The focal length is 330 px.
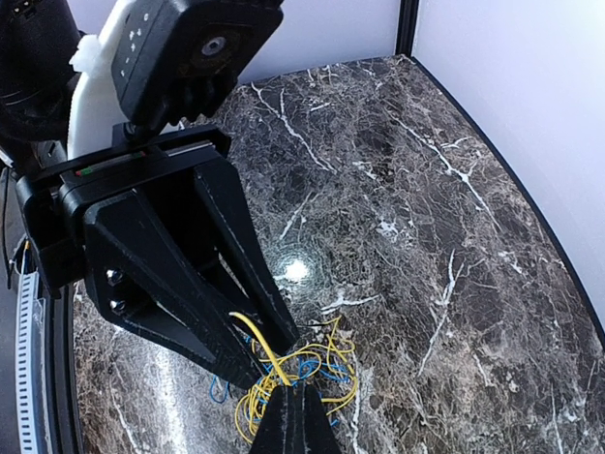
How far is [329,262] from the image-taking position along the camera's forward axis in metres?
0.410

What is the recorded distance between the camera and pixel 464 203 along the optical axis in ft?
1.454

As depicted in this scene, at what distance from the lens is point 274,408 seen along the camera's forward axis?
0.077 meters

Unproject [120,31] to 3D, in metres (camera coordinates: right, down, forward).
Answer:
(-0.052, -0.057, 0.074)

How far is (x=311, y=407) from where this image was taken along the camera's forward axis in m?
0.077

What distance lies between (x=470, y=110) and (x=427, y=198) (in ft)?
0.852

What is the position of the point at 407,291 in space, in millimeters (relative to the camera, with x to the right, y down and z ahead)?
(127, 78, 384)

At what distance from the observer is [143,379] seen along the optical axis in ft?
1.116

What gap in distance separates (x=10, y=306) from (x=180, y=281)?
537 mm

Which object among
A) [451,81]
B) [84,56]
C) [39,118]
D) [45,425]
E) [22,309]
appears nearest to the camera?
[84,56]

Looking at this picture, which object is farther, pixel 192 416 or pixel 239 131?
pixel 239 131

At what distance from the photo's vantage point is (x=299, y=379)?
0.335 m

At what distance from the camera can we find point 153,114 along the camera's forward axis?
88 mm

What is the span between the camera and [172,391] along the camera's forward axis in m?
0.333

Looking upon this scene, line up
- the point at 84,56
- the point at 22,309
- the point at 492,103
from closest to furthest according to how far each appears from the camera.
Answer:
the point at 84,56 < the point at 22,309 < the point at 492,103

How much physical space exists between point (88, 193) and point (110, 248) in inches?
0.81

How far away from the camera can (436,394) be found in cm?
31.8

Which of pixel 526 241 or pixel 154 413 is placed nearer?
pixel 154 413

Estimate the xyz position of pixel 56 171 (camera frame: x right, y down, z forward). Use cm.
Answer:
(-8.8, -2.0, 9.5)

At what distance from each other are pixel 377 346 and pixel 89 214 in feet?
1.091

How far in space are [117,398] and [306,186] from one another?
1.261ft

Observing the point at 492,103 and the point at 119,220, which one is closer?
the point at 119,220

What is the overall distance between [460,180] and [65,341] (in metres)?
0.625
